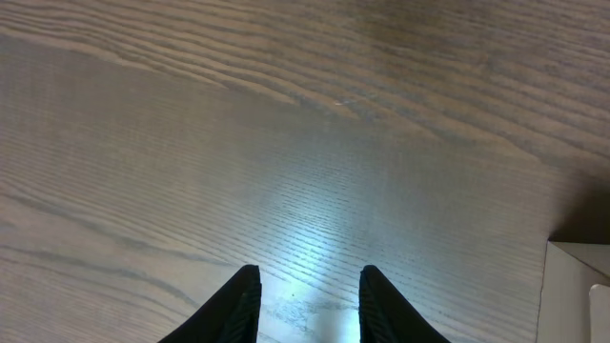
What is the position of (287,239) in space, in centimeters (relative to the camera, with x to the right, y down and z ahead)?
(-2.1, 7.0, 32.0)

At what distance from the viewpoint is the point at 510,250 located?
0.28 meters

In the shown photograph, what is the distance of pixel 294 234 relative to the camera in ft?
1.04

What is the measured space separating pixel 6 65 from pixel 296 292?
418mm

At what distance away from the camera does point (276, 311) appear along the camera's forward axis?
13.15 inches

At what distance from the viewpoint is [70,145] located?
1.153 feet

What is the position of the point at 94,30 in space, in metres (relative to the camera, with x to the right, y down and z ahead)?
(-0.227, -0.150, 0.327)

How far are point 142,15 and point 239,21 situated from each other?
0.11 m

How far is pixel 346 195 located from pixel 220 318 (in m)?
0.25

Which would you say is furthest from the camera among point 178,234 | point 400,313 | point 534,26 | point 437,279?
point 178,234

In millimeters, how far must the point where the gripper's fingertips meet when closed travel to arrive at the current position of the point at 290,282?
246

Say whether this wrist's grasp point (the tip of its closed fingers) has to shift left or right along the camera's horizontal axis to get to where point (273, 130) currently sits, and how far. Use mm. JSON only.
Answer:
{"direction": "left", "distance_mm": 33}

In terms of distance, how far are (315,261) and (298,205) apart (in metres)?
0.06

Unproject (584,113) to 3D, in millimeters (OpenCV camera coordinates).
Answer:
(232, -49, 257)

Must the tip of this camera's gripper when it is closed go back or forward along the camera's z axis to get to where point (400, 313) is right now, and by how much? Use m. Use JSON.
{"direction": "back", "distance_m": 0.031}

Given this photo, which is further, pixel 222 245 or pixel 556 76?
pixel 222 245

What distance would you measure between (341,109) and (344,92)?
0.59 inches

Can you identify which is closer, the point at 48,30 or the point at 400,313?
the point at 400,313

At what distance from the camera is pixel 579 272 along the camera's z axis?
0.762 feet

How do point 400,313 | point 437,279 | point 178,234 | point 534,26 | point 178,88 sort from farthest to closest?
1. point 178,234
2. point 178,88
3. point 437,279
4. point 534,26
5. point 400,313

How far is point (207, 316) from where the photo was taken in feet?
0.20

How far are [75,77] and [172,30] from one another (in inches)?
5.03

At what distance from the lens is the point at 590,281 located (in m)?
0.22

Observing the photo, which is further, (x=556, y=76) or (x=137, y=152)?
(x=137, y=152)

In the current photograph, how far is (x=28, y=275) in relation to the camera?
0.39 meters

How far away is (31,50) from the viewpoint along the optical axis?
1.127 ft

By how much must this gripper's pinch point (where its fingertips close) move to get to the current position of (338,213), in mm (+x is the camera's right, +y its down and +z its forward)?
(32, 8, 211)
